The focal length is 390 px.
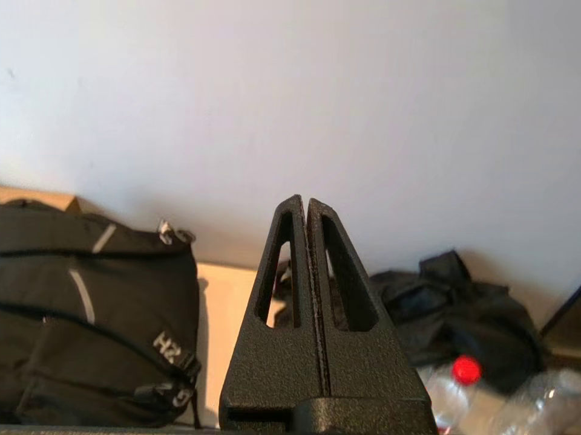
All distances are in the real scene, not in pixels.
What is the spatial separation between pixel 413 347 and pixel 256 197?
371 millimetres

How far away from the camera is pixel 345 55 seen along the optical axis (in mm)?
560

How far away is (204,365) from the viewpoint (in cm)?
68.3

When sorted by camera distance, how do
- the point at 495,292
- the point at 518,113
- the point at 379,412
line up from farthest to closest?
the point at 495,292 → the point at 518,113 → the point at 379,412

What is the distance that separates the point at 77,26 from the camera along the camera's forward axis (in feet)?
1.849

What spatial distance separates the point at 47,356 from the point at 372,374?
0.515 m

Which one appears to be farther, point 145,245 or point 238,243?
point 238,243

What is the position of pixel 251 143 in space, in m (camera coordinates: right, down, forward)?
(-0.067, -0.124, 0.663)

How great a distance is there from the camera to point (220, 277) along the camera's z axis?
840 mm

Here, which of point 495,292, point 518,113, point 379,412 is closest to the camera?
point 379,412

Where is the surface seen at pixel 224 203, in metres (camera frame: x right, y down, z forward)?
(-0.127, -0.027, 0.753)

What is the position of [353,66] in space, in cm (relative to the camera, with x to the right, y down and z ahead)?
(8.9, -21.5, 56.9)

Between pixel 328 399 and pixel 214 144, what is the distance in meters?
0.638

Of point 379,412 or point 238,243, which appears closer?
point 379,412

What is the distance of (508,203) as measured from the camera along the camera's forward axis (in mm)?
691

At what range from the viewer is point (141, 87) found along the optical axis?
2.022 feet

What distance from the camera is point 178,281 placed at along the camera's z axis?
63.1 cm

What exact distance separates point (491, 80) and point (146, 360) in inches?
23.94

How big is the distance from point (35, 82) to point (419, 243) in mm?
733

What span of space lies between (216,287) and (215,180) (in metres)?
0.237

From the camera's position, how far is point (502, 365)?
63.7cm

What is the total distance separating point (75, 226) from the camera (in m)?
0.586

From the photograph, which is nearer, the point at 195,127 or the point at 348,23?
the point at 348,23
